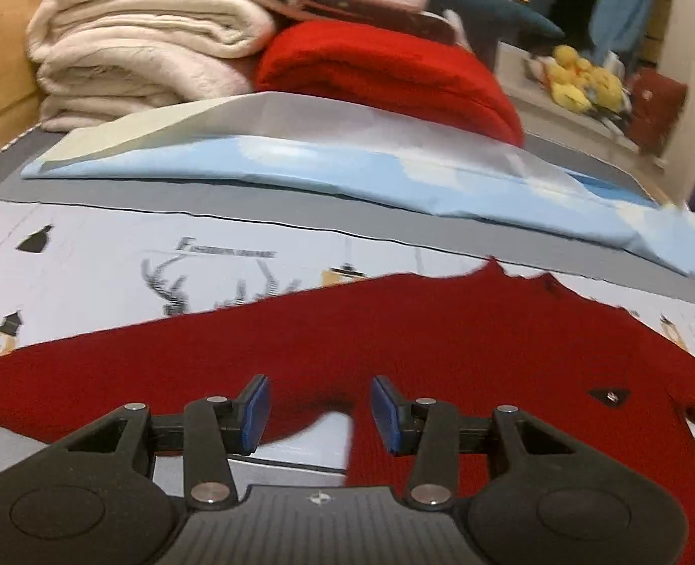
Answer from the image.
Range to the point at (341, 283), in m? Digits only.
0.427
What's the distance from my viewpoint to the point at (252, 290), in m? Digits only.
0.409
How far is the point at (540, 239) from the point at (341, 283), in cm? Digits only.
41.1
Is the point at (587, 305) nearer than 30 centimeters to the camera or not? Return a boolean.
false
